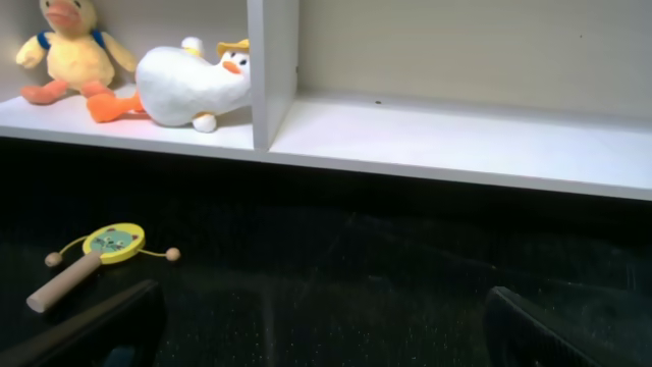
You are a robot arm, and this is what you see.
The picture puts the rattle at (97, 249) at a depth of 299 mm.
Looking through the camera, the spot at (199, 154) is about 321 mm away.
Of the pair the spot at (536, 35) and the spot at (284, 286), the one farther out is the spot at (536, 35).
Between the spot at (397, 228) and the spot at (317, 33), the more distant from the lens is the spot at (317, 33).
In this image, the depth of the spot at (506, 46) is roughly 417 mm.
